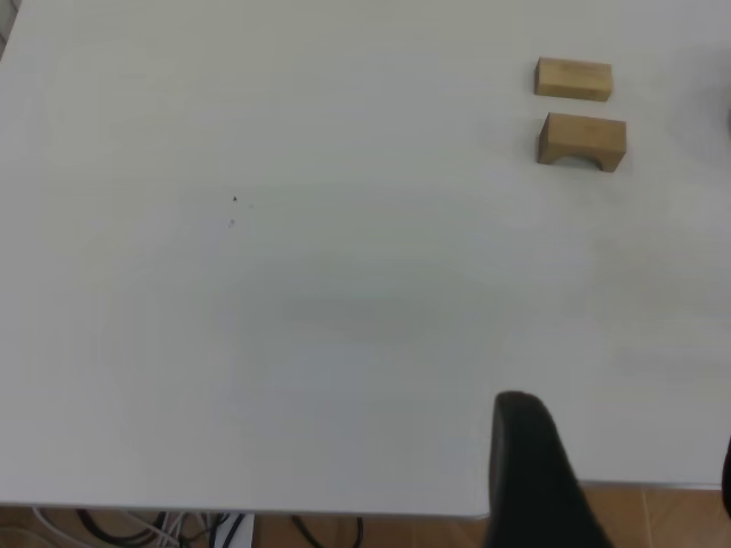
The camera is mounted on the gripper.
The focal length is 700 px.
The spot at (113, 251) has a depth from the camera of 20.8in.
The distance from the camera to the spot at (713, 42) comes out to 24.8in.
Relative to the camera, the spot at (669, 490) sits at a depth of 18.1in.
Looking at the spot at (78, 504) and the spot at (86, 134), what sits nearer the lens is the spot at (78, 504).
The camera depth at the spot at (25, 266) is 20.5in.
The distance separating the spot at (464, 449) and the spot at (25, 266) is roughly 13.6in.
